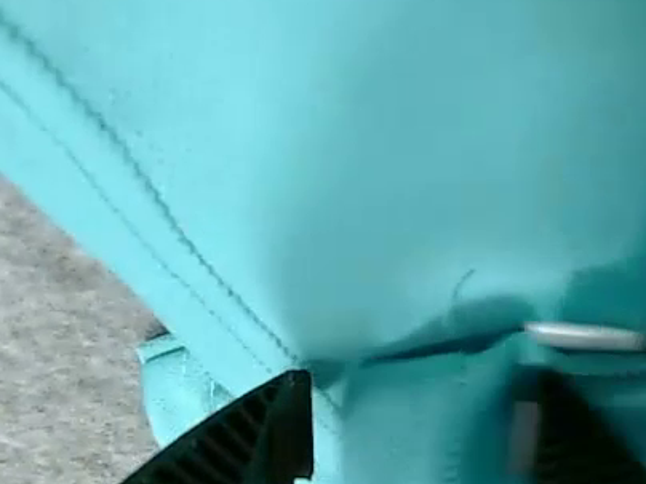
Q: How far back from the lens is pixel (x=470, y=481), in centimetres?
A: Roughly 13.2 centimetres from the viewpoint.
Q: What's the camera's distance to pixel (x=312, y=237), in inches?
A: Pixel (x=312, y=237) sits about 4.9 inches away.
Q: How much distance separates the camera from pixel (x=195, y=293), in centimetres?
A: Close to 13.6 centimetres.
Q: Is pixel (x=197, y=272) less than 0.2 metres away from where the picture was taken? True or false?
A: True
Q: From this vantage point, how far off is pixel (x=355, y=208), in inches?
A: Somewhere near 4.7 inches.
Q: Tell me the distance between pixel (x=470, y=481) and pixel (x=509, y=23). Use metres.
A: It's about 0.081 metres.
